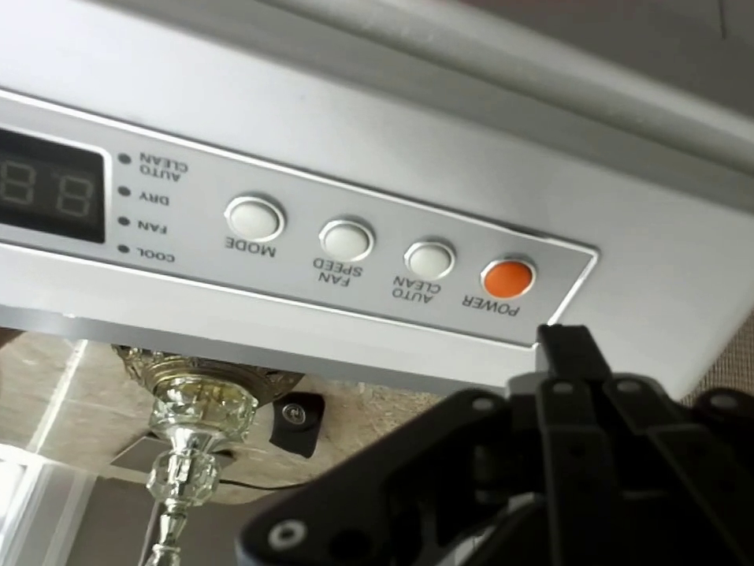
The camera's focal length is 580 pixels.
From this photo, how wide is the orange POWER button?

0.7 in.

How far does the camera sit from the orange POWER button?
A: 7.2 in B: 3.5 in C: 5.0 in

A

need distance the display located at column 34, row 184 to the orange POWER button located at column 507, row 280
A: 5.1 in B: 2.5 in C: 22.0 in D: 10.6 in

A

